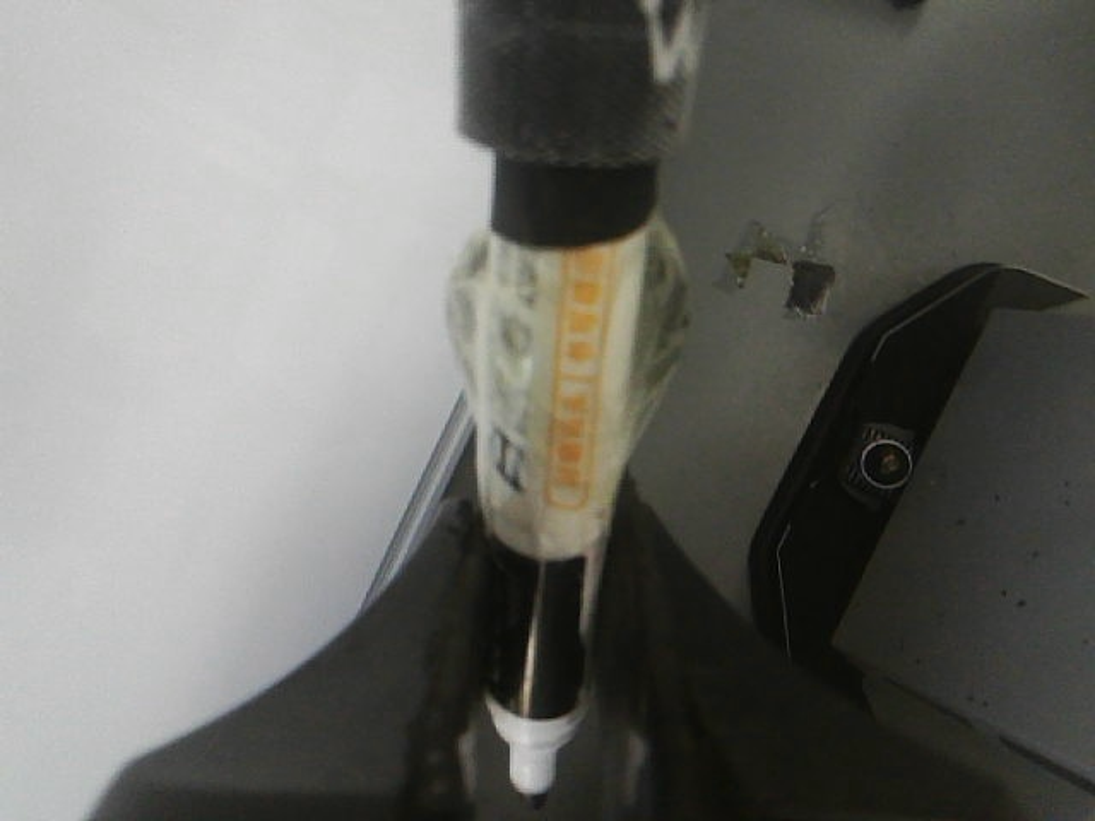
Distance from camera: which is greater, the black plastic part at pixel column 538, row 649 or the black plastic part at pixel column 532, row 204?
the black plastic part at pixel column 538, row 649

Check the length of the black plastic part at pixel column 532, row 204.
around 15 mm

